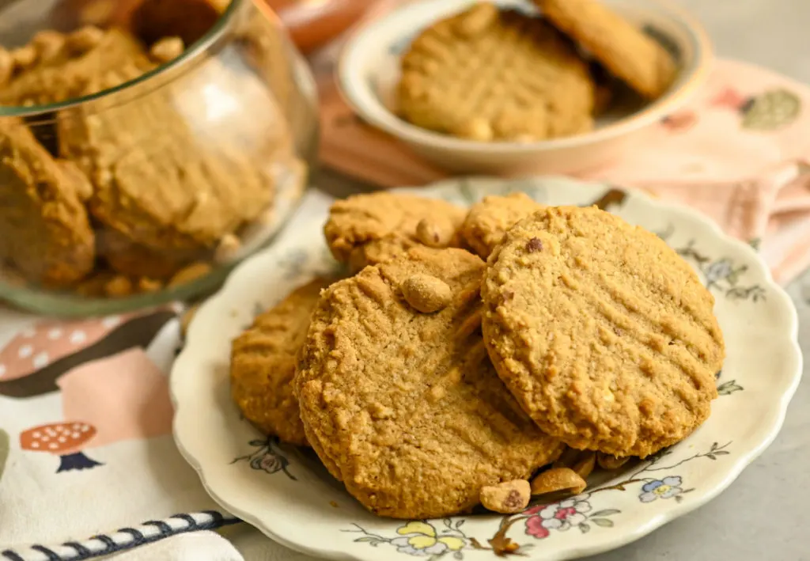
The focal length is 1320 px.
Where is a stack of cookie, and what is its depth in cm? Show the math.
Position in the image: (482, 351)
Edge pixels: (231, 375), (721, 335)
Size in pixels = sqrt((721 - 231)**2 + (375 - 335)**2) = 492 px
Real size ~ 13.5 cm
Distance from the camera = focal length * real size / size in pixels = 1320 * 13.5 / 492 = 36.2 cm
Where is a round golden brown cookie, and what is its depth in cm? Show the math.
Position in the image: (411, 388)
Edge pixels: (368, 267), (456, 513)
Size in pixels = sqrt((456 - 368)**2 + (513 - 267)**2) = 261 px
Real size ~ 7.1 cm
Distance from the camera = focal length * real size / size in pixels = 1320 * 7.1 / 261 = 35.9 cm
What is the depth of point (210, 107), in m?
0.47
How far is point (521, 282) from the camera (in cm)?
35.8
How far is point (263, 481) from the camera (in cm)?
37.6
